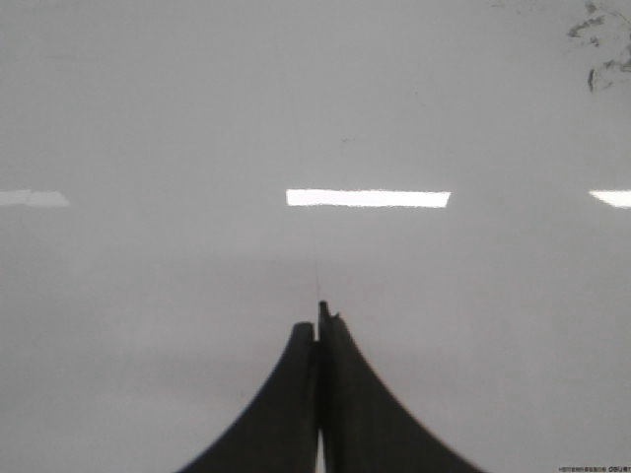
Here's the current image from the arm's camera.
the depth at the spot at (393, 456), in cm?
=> That's 6.3 cm.
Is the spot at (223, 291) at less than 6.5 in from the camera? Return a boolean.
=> False
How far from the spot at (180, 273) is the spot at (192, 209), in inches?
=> It comes to 1.7 in.
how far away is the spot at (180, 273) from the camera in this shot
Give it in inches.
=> Estimated at 12.7 in.
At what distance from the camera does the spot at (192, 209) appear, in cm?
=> I'd say 32.4 cm.
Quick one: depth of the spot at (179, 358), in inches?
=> Estimated at 12.7 in.
